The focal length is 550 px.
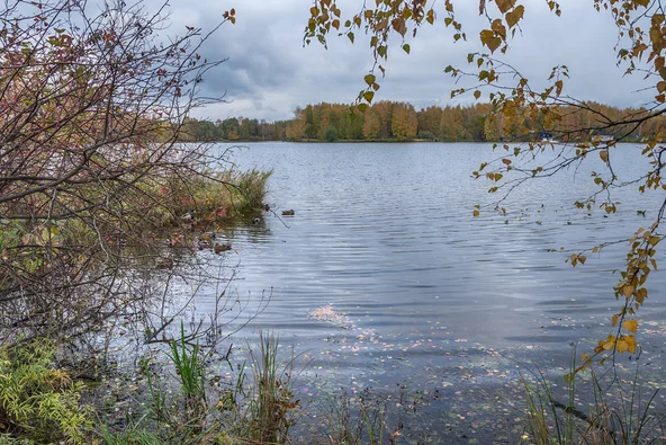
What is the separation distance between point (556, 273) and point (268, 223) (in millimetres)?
9985

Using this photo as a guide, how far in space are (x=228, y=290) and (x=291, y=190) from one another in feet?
68.7

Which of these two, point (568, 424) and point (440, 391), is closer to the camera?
point (568, 424)

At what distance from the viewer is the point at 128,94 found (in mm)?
4542

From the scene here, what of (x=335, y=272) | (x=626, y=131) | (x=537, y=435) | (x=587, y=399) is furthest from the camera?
(x=335, y=272)

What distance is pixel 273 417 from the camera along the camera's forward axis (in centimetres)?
432

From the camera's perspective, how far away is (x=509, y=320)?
26.8ft

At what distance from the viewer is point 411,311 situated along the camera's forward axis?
8.70 m

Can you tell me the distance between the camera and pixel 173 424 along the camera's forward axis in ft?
14.5

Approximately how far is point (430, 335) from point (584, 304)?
9.74 feet

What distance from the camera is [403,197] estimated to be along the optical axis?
26561 mm

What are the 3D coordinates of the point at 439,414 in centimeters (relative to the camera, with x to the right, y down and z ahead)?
(102, 183, 529)

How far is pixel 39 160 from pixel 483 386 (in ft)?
15.6

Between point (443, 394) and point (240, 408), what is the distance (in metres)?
2.07

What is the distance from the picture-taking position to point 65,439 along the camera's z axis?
420 cm

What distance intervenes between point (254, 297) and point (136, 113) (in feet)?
18.0

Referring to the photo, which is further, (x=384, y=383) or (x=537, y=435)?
(x=384, y=383)

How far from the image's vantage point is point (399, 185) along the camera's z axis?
110 ft

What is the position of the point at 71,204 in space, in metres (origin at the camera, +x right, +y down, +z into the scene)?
(-2.43, -0.17, 5.12)

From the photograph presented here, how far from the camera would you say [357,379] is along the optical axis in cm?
609

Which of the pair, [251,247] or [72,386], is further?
[251,247]

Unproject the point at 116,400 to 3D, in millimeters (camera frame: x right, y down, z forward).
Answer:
(-2080, 1708, 5310)

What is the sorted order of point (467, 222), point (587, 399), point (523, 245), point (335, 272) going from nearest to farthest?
point (587, 399), point (335, 272), point (523, 245), point (467, 222)
